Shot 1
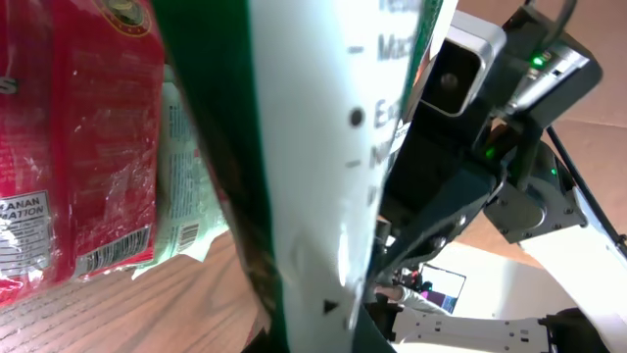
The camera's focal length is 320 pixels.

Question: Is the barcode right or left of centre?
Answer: left

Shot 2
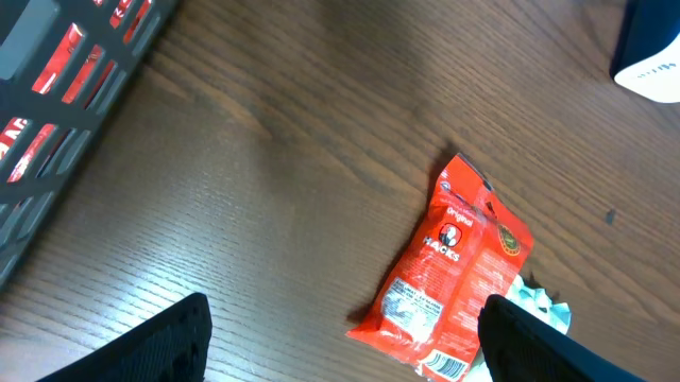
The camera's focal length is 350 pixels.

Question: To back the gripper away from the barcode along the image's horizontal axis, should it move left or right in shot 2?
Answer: left

